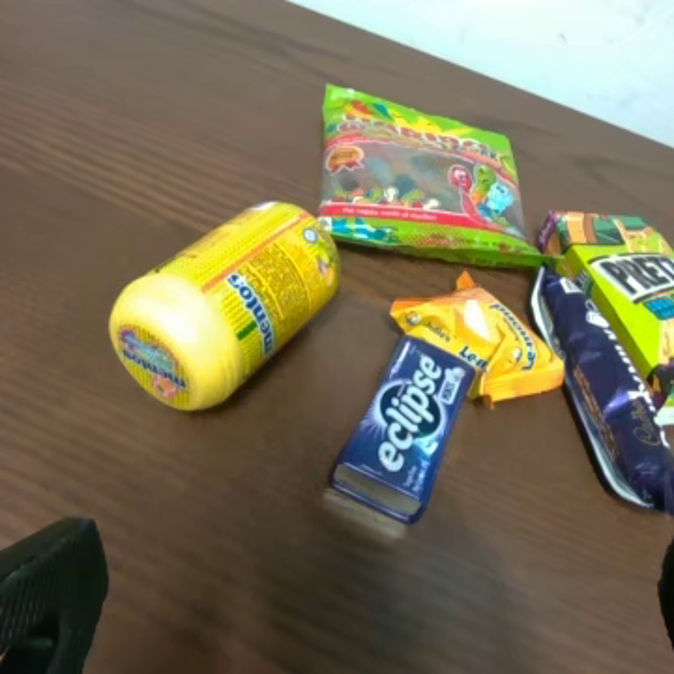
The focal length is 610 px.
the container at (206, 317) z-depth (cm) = 22.1
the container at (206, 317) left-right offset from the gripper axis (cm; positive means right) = -6.2
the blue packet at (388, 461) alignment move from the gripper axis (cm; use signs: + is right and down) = +0.4, +7.5
